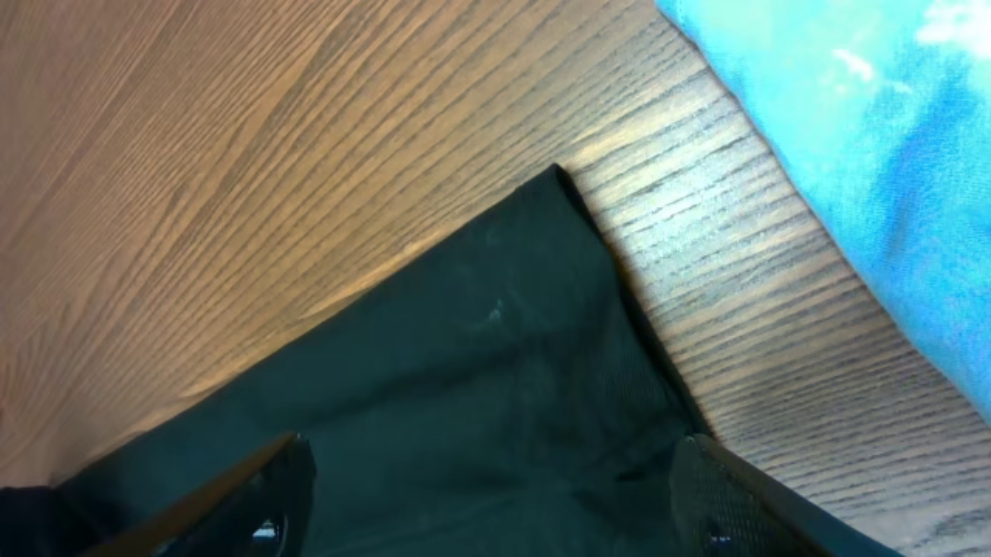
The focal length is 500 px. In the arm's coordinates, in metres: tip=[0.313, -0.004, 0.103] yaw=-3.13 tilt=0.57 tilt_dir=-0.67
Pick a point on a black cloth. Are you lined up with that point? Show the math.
Black cloth: at (483, 396)
Spot straight below the gripper: (606, 360)
Offset right in the image ≈ -0.055 m
Offset up in the image ≈ -0.025 m
Image right, in the arm's axes = (cos(yaw), sin(yaw)) = (cos(-3.13), sin(-3.13)) = (-1.000, -0.012)
Image up, in the arm's axes = (-sin(yaw), cos(yaw)) = (0.012, -1.000)
Move = offset right * image right + offset up * image up = -0.055 * (-1.000, -0.012) + (-0.025) * (0.012, -1.000) = (0.055, 0.026) m
New position = tip + move = (0.313, -0.004) + (0.055, 0.026) = (0.368, 0.022) m
Length of the move = sqrt(0.055^2 + 0.026^2) = 0.061 m
Lined up (within 0.02 m)? 0.061 >= 0.02, so no
